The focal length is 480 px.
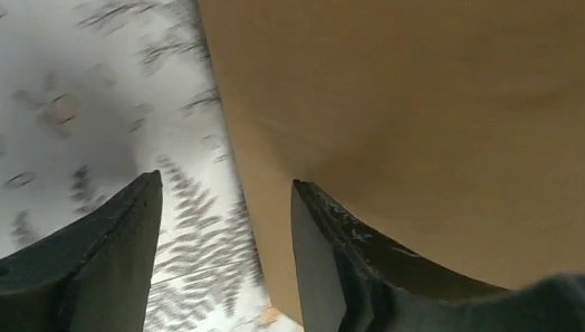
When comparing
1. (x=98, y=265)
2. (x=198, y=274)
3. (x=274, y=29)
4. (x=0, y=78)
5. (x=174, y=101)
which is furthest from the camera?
(x=198, y=274)

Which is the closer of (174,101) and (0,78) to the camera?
(0,78)

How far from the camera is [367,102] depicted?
0.118 metres

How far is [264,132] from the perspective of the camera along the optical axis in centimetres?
15.3

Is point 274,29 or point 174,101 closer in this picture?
point 274,29

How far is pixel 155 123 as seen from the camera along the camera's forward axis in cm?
14.6

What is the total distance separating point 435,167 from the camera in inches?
4.59

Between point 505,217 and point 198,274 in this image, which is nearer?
point 505,217

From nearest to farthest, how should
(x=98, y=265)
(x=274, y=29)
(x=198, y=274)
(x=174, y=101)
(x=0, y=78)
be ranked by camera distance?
(x=98, y=265)
(x=0, y=78)
(x=274, y=29)
(x=174, y=101)
(x=198, y=274)

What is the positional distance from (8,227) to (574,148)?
5.13 inches

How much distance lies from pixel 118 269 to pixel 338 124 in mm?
67

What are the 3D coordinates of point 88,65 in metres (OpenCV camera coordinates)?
(-0.054, -0.027, 0.121)

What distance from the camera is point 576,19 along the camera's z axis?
0.264 ft

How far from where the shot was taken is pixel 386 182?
12.9cm

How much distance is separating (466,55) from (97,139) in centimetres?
9.7

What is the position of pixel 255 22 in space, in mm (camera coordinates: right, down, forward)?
(-10, -39, 128)

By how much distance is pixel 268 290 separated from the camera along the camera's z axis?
22.7 cm

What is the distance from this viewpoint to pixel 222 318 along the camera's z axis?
0.213 metres

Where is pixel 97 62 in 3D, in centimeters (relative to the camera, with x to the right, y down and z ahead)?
(-5.2, -2.8, 12.2)

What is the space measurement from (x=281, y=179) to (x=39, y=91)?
0.081m

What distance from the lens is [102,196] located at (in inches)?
5.50

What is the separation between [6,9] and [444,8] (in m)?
0.094

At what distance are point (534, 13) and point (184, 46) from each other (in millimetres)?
96
